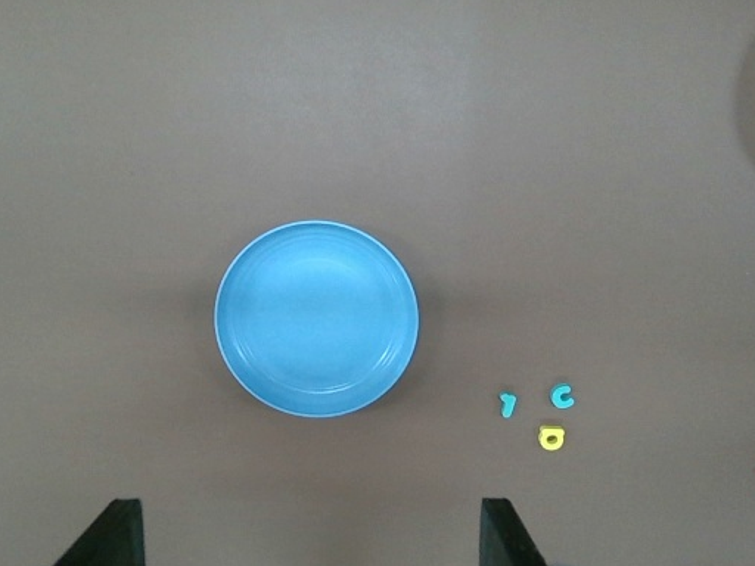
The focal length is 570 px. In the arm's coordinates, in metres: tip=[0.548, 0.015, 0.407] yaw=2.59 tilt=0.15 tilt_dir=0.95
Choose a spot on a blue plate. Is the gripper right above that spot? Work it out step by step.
Blue plate: pixel (317, 302)
Spot straight below the gripper: (343, 260)
Gap right in the image ~ -0.026 m
Gap up in the image ~ -0.043 m
Image right, in the arm's axes = (cos(yaw), sin(yaw)) = (cos(2.59), sin(2.59)) = (-0.852, 0.524)
Image up, in the arm's axes = (-sin(yaw), cos(yaw)) = (-0.524, -0.852)
Move = gap right * image right + gap up * image up = -0.026 * (-0.852, 0.524) + (-0.043) * (-0.524, -0.852) = (0.045, 0.023) m
New position = tip + move = (0.548, 0.015) + (0.045, 0.023) = (0.593, 0.038) m
Length of the move = sqrt(0.045**2 + 0.023**2) = 0.051 m
Lined up (within 0.02 m)? 0.051 >= 0.02, so no
